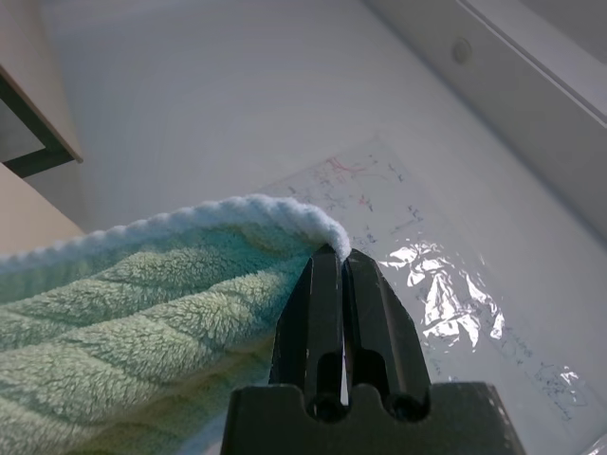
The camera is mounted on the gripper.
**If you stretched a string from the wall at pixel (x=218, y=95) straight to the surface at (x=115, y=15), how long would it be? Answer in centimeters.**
91.9 cm

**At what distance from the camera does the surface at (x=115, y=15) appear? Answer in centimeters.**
212.2 cm

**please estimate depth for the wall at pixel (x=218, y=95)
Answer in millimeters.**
1846 mm

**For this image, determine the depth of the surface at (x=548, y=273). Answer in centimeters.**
141.4 cm

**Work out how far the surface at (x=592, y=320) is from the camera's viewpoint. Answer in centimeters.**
132.8 cm

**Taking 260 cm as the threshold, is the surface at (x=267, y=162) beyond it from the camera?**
no

